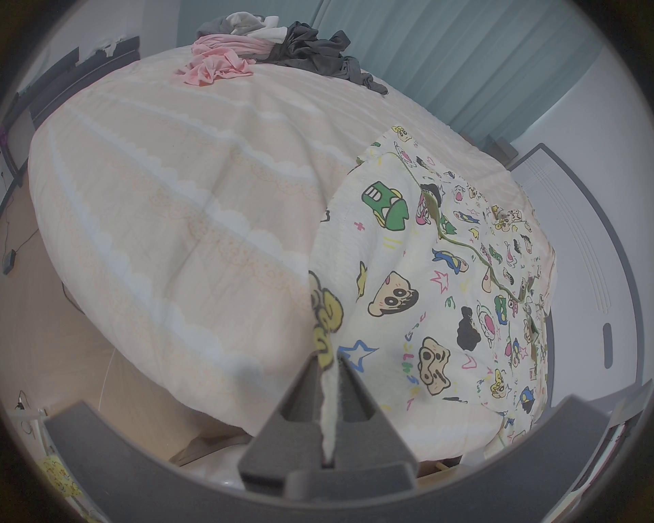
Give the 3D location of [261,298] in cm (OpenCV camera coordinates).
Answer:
(-4.1, 2.4, 10.7)

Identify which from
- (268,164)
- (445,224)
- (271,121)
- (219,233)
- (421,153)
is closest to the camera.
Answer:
(219,233)

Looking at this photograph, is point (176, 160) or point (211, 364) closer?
point (211, 364)

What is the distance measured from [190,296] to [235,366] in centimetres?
5.1

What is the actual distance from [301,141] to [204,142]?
106 millimetres

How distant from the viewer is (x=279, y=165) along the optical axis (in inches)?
6.13

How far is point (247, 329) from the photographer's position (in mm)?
98

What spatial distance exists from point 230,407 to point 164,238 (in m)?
0.122

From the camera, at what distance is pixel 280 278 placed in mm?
116

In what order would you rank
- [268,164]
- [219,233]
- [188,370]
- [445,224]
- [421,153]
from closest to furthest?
[188,370]
[219,233]
[268,164]
[445,224]
[421,153]

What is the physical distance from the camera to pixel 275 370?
95 mm

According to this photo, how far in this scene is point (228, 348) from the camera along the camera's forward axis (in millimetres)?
91

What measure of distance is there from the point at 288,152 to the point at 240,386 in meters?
0.206

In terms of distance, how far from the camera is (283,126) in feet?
0.595

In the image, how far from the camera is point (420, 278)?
0.487ft

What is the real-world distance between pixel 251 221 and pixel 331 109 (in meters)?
0.282

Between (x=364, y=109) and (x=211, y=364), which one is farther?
(x=364, y=109)

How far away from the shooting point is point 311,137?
0.192m

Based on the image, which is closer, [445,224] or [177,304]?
[177,304]

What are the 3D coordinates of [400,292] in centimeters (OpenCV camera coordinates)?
(6.0, 2.5, 13.5)

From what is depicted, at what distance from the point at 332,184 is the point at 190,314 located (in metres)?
0.163

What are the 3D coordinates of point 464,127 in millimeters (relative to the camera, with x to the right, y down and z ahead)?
(1124, -1088, 964)

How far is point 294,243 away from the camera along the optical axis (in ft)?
0.425
